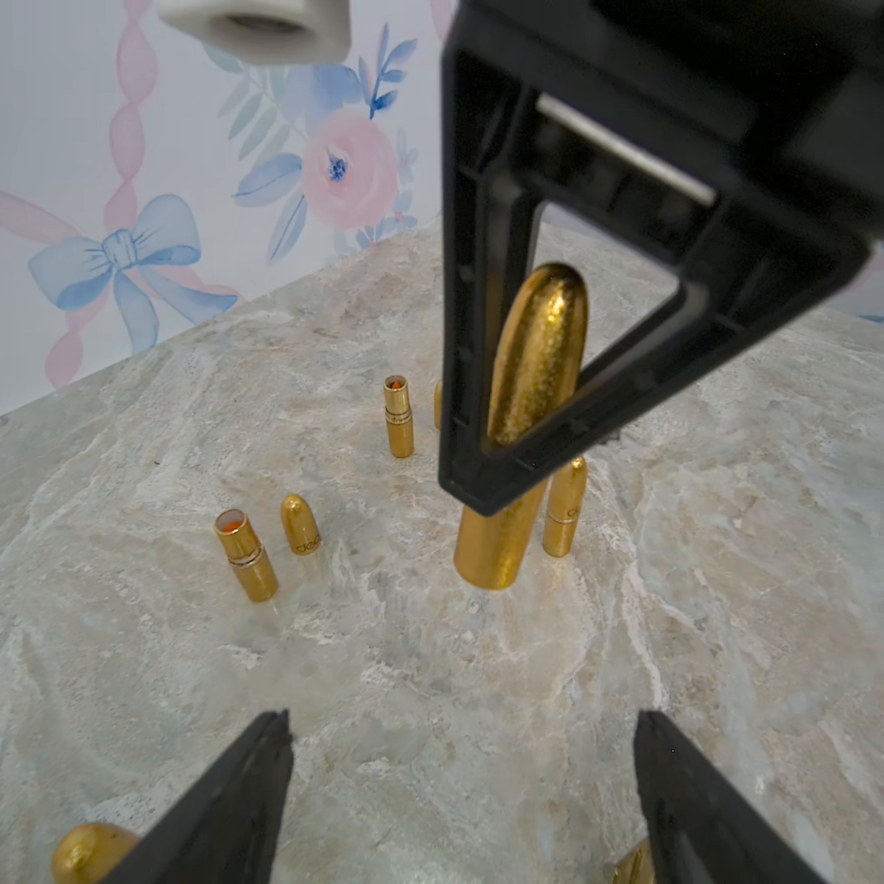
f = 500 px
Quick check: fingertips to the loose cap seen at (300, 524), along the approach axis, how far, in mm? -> 187
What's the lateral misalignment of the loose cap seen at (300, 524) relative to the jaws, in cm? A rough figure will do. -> 10 left
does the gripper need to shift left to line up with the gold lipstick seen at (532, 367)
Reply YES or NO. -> NO
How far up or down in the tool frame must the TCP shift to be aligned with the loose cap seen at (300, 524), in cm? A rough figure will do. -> 9 down
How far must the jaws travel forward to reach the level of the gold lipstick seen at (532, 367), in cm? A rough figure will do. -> 4
